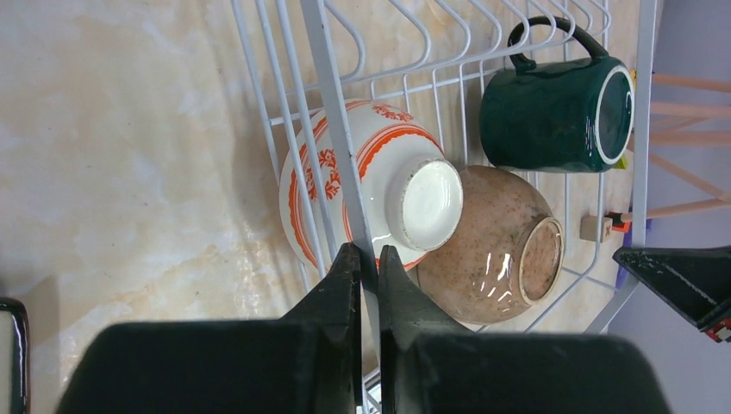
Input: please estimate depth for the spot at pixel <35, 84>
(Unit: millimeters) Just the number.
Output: 156
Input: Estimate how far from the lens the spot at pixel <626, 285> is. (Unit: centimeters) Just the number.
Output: 35.3
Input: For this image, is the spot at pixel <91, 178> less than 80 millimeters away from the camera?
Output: No.
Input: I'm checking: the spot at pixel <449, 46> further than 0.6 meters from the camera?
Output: No.
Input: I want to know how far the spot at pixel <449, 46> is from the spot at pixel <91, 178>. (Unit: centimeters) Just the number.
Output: 26.9
